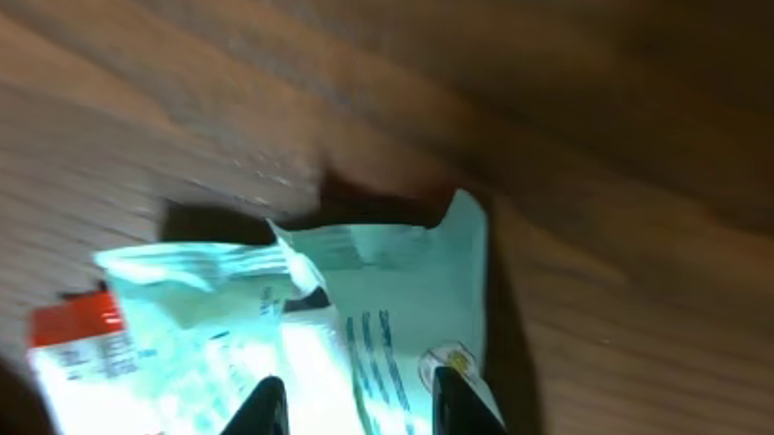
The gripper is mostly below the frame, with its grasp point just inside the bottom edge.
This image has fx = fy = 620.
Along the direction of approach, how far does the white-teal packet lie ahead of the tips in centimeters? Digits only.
2.8
